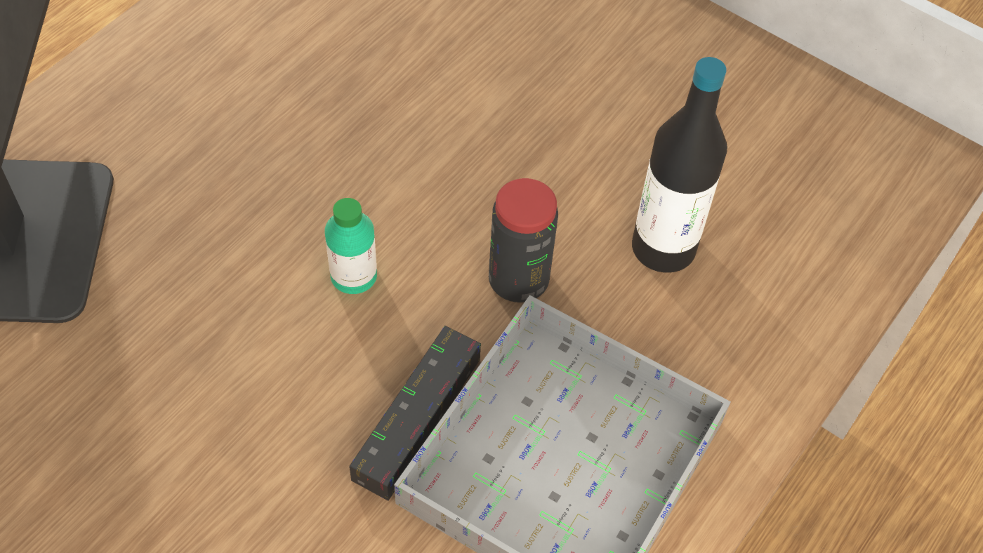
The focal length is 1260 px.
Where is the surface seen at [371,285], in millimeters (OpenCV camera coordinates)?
(-136, 11, 1419)

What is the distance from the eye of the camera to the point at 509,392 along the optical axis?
1.350 meters

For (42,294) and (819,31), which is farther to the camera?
(819,31)

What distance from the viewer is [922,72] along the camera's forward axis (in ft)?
5.085

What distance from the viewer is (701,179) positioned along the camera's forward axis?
1.303 meters

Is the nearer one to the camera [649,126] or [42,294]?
[42,294]

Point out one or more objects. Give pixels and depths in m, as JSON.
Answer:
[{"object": "box", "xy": [415, 412], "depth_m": 1.295}, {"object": "jar", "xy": [522, 239], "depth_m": 1.308}]

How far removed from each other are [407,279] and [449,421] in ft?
0.681

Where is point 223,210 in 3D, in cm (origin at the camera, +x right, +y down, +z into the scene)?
(-31.4, -7.8, 147.3)

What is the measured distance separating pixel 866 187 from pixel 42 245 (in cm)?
97.3

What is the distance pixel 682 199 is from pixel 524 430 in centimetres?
29.5

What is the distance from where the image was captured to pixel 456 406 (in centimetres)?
128.8

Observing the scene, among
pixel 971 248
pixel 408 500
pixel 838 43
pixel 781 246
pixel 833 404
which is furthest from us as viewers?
pixel 971 248

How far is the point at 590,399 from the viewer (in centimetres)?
134.9

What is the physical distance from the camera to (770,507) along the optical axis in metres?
2.132

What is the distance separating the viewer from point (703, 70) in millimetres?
1215

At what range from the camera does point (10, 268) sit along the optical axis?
1.406m

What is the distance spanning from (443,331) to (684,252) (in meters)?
0.292
